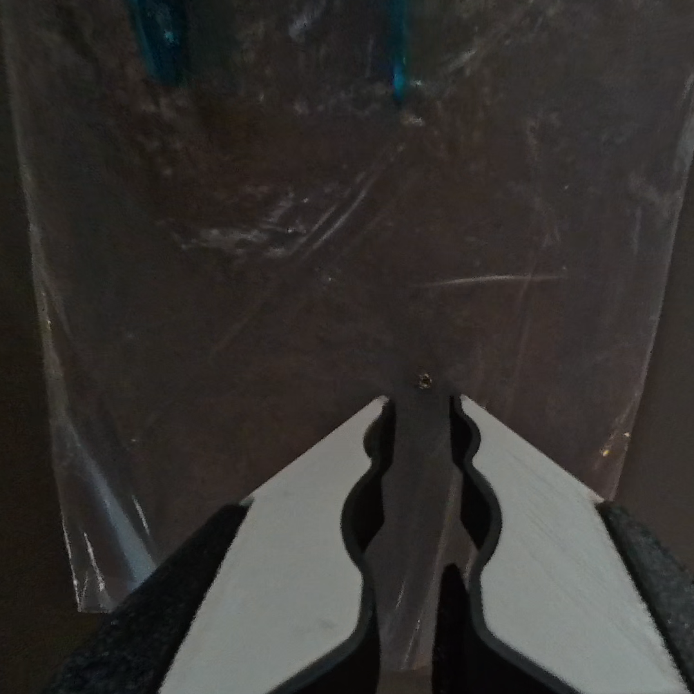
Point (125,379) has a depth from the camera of 166 mm.
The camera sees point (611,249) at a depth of 145 mm.
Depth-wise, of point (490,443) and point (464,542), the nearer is point (490,443).
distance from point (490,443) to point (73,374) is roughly 125 mm
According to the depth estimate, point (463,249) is 150 mm from the camera.
